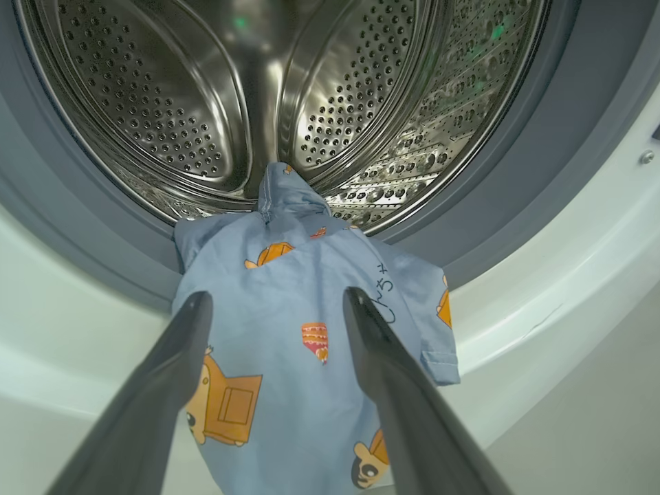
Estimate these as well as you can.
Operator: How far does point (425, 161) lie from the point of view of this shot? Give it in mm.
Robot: The camera is 449 millimetres from point (425, 161).
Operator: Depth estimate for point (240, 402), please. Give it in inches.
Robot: It's 6.5 inches away.
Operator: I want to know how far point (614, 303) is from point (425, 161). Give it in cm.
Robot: 24.4 centimetres or so.
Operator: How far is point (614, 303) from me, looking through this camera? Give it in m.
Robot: It's roughly 0.300 metres from the lens.
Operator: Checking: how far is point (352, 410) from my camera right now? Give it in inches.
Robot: Roughly 7.1 inches.
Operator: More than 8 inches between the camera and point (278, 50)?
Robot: yes
